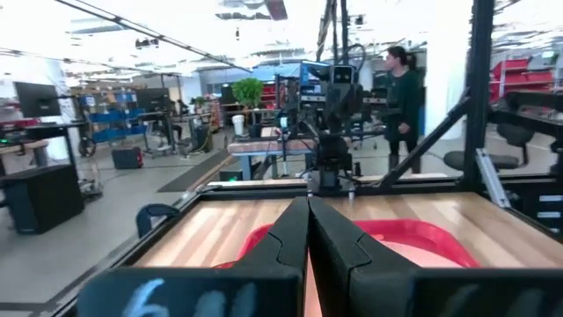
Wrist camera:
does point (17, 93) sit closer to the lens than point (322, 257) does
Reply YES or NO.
NO
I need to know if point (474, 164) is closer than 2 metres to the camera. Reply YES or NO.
YES
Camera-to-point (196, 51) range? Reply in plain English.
Measured from the camera, point (196, 51) is 5.28 metres away.
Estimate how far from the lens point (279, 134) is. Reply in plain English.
Point (279, 134) lies at roughly 1.99 metres from the camera.
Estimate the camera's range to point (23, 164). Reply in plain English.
The camera is separated from point (23, 164) by 3.35 metres.
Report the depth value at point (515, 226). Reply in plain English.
Measured from the camera, point (515, 226) is 0.54 metres away.
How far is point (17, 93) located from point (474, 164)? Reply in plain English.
The distance separating point (17, 93) and point (474, 164) is roughly 4.44 metres.
